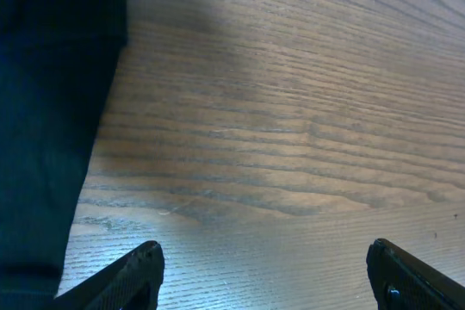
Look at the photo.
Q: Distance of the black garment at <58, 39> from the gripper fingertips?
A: That's about 17.8cm.
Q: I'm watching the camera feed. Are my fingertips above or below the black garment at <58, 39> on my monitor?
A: The fingertips appear below the black garment at <58, 39> in the picture.
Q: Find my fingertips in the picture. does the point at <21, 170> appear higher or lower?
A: The point at <21, 170> is higher in the picture.
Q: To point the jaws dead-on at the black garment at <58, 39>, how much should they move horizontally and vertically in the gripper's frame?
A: Move the gripper 12.5cm left and 6.2cm up.
